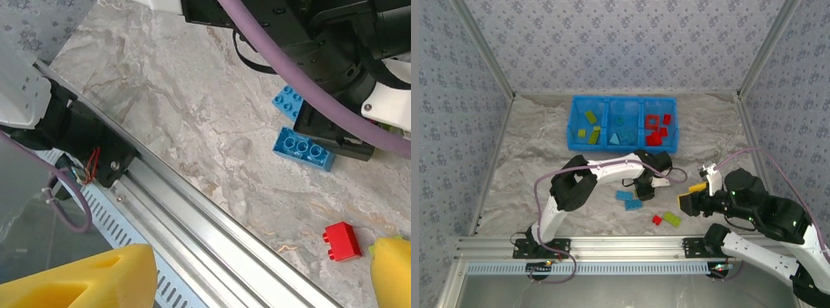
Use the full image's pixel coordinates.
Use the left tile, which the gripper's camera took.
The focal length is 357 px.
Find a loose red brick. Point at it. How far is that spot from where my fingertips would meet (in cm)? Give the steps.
Where the fingertips would meet: pixel (262, 257), depth ≈ 9.3 cm
Loose red brick: pixel (341, 241), depth ≈ 32.4 cm
Forward = object depth - fingertip depth = 32.4 - 9.3 = 23.1 cm
Right of the fingertips ≈ 7.5 cm
Down from the fingertips ≈ 7.4 cm
Total distance = √(forward² + right² + down²) = √(23.1² + 7.5² + 7.4²) = 25.4 cm
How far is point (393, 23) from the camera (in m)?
0.192
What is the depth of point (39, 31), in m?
0.731
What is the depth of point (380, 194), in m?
0.353
